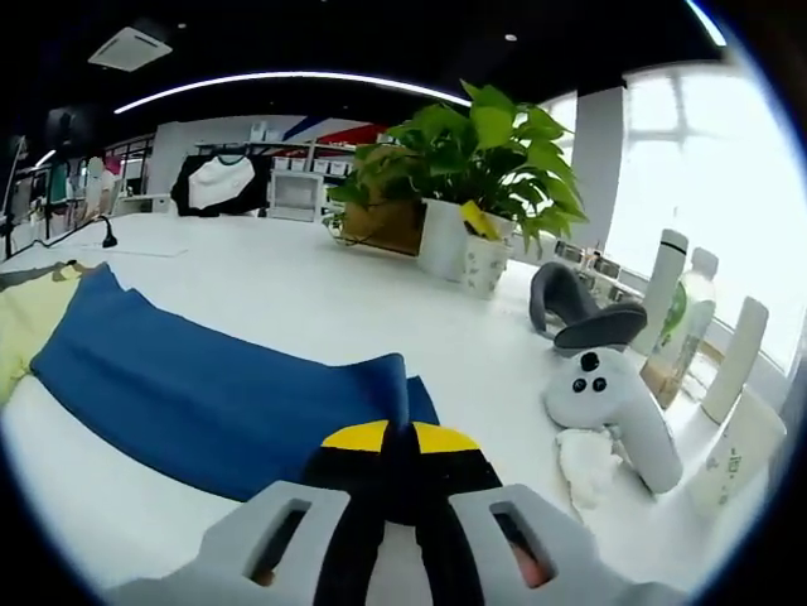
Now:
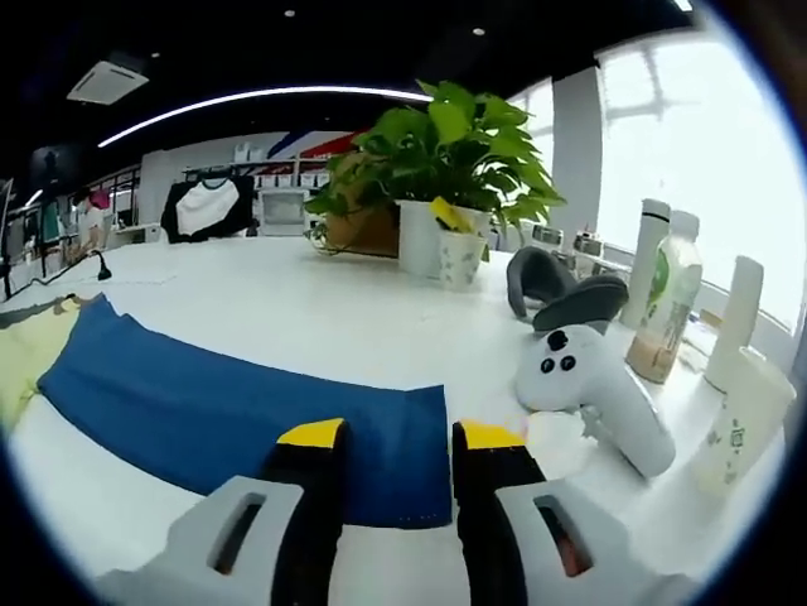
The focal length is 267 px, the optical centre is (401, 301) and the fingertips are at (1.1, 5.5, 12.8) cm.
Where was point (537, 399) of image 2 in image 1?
[569, 416]
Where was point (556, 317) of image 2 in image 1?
[580, 336]
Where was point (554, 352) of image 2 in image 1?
[586, 373]
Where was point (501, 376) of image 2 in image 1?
[530, 390]
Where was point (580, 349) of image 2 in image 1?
[611, 372]
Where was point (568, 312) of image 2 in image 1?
[592, 333]
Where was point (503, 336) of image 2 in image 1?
[525, 349]
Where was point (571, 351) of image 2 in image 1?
[603, 374]
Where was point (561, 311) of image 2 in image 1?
[586, 331]
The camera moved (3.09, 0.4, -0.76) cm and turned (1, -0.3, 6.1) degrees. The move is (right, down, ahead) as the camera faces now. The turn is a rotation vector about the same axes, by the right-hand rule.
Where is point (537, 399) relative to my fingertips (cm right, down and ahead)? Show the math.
Same point in image 1: (569, 416)
Lens distortion: too large to triangulate
Depth ≈ 13.7 cm
Right of the camera ≈ 8.2 cm
Down from the camera ≈ 5.9 cm
Offset = (right, down, depth) - fingertips = (8.2, 5.9, 13.7) - (1.1, 5.5, 12.8) = (7.1, 0.4, 0.9) cm
Between the fingers? no
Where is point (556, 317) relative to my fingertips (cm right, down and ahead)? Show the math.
Same point in image 1: (580, 336)
Lens distortion: too large to triangulate
Depth ≈ 21.9 cm
Right of the camera ≈ 14.6 cm
Down from the camera ≈ 1.5 cm
Offset = (right, down, depth) - fingertips = (14.6, 1.5, 21.9) - (1.1, 5.5, 12.8) = (13.5, -4.0, 9.1) cm
Between the fingers? no
